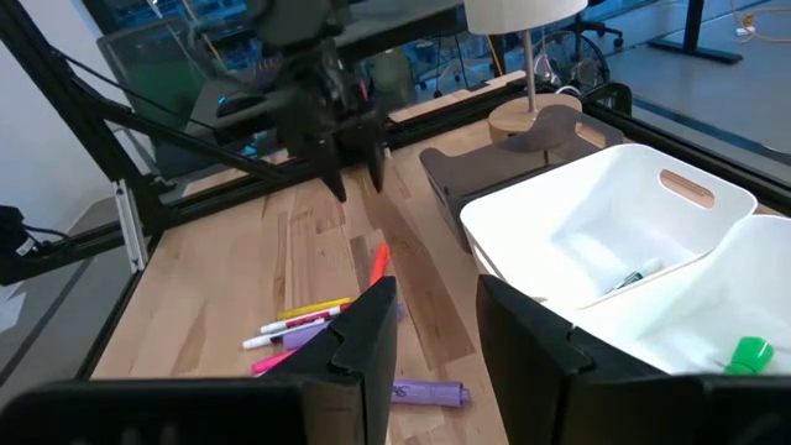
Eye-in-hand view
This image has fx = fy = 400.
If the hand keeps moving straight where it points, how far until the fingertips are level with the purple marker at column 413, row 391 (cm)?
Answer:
approximately 15.2cm
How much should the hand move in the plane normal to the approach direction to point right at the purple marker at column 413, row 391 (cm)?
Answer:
0.3cm left and 17.8cm down
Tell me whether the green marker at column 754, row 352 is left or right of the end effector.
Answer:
right
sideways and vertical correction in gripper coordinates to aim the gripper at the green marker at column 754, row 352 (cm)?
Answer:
22.0cm right and 11.6cm down
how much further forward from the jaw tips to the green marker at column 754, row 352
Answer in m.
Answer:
approximately 0.120m
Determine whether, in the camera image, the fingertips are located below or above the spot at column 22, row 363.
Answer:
above
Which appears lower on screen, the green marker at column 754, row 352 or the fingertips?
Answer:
the green marker at column 754, row 352
